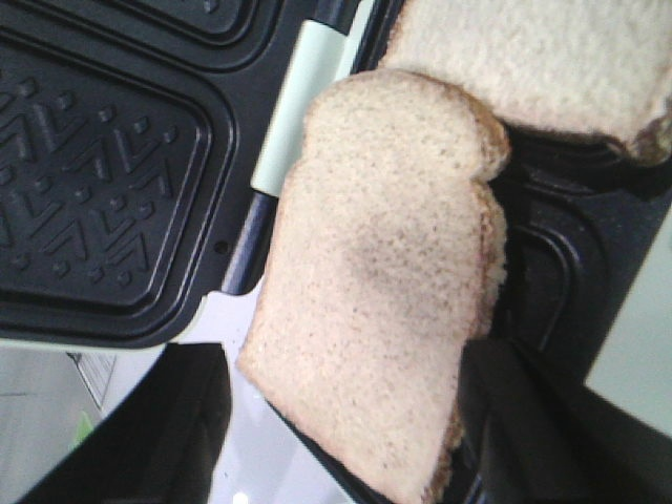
Prompt: How far away from the viewer does pixel (516, 354) sit? (in millimetres) Reply in plain English.
Response: It's 105 mm away.

Prompt: Checking: how far is pixel (507, 364) from my camera right now? (in millimetres) Reply in plain English.
Response: The depth is 102 mm.

Prompt: Please report the distance between the lens and pixel (563, 483). (in millimetres) Reply in plain English.
Response: It's 74 mm away.

